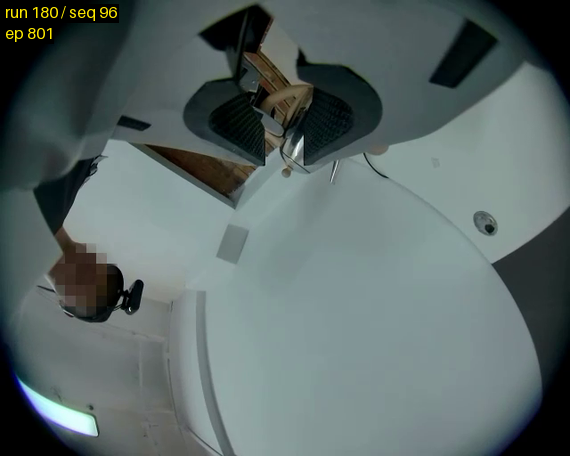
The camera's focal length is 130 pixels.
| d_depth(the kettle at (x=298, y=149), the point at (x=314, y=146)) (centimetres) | 17.4 |
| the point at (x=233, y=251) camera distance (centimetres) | 74.5 |
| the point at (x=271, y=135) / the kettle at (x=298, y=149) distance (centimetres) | 6.5 |
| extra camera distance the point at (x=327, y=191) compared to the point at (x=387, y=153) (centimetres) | 25.1 |
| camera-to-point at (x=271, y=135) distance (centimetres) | 24.6 |
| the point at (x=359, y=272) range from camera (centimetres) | 34.8 |
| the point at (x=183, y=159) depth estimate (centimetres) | 58.4 |
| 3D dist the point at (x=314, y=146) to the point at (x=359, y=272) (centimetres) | 37.0 |
